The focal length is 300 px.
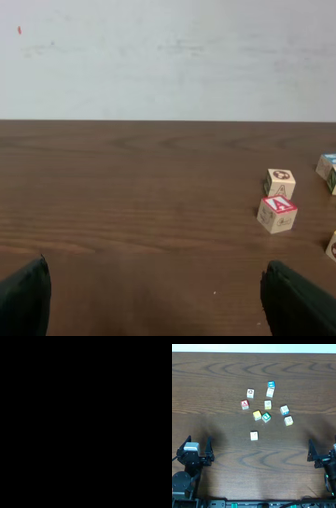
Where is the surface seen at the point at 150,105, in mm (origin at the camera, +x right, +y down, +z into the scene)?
(-34, -121, 583)

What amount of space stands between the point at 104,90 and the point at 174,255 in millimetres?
364

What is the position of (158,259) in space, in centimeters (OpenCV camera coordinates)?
(-1.0, 9.3, 31.0)

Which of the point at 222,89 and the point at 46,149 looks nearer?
the point at 46,149

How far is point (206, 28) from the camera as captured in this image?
51.9 centimetres

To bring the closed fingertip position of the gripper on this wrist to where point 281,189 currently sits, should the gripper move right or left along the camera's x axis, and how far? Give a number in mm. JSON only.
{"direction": "right", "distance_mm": 147}

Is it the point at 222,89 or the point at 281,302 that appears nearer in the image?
the point at 281,302

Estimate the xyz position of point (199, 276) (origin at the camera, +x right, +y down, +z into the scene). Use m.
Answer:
(0.030, 0.106, 0.295)

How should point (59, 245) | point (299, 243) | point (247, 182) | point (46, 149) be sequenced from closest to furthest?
point (59, 245) → point (299, 243) → point (247, 182) → point (46, 149)

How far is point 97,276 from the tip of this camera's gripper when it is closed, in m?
0.215

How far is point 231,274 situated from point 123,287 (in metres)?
0.106

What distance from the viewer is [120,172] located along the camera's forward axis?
442 millimetres

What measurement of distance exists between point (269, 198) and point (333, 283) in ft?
0.344

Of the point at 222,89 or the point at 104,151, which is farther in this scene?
the point at 222,89

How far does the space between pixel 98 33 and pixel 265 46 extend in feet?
0.960

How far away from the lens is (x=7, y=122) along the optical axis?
57.2 cm

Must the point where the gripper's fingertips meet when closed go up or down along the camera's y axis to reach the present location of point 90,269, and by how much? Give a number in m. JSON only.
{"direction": "down", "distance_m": 0.066}

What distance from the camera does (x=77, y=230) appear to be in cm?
33.8

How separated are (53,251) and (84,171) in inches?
6.05

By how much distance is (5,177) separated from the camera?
419 millimetres

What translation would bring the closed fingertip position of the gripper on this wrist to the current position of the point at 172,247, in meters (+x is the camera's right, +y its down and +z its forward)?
(0.010, 0.051, 0.230)

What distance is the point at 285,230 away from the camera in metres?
0.354

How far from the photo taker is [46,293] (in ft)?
0.314

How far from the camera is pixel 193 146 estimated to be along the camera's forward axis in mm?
521

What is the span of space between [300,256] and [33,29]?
0.523 meters

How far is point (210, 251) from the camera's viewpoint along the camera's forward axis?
323 millimetres

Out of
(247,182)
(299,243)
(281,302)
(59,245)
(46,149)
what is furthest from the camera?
(46,149)
